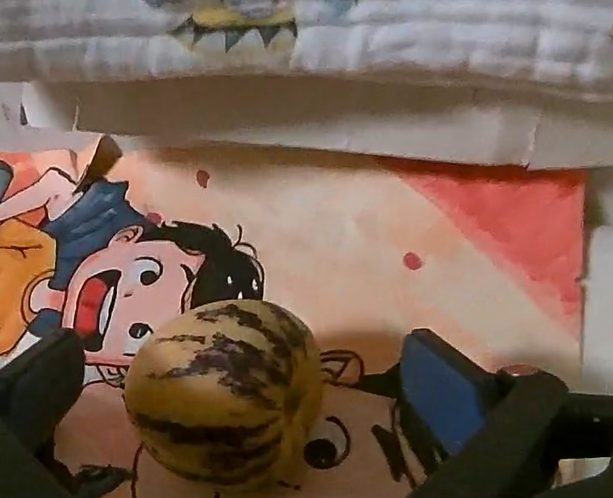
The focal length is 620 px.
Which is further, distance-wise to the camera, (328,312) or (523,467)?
(328,312)

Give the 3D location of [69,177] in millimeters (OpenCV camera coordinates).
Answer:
(-112, -33, 284)

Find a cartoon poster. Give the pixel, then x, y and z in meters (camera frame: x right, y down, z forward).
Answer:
(320, 231), at (0.005, -0.006, 0.238)

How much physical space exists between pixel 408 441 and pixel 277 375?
0.053 m

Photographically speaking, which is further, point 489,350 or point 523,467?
point 489,350

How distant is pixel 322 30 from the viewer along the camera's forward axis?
171 millimetres

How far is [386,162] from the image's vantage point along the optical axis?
0.236 m

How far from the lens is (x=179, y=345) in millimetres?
149

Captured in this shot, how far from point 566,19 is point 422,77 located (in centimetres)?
4.6

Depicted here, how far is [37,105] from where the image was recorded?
0.234 metres

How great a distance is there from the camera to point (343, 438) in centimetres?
18.3

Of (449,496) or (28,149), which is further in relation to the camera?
(28,149)

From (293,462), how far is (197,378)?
0.050 m

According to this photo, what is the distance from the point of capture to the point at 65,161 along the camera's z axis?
28.9 cm

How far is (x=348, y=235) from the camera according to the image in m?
0.234

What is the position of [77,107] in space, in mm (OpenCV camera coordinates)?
(-88, -54, 229)

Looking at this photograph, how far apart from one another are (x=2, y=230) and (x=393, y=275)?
7.00 inches

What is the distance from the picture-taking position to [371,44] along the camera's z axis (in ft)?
0.561
